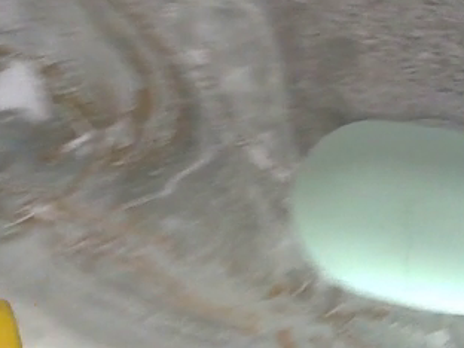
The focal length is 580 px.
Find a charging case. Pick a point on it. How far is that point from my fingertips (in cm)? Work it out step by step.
Where the fingertips would meet: at (304, 324), depth ≈ 9.3 cm
Charging case: at (423, 216), depth ≈ 12.9 cm
Forward = object depth − fingertip depth = 12.9 − 9.3 = 3.6 cm
Right of the fingertips ≈ 2.7 cm
Down from the fingertips ≈ -1.1 cm
Straight-line distance = √(forward² + right² + down²) = √(3.6² + 2.7² + (-1.1)²) = 4.6 cm
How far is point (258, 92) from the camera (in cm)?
16.4
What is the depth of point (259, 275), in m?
0.159
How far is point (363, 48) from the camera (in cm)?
16.1
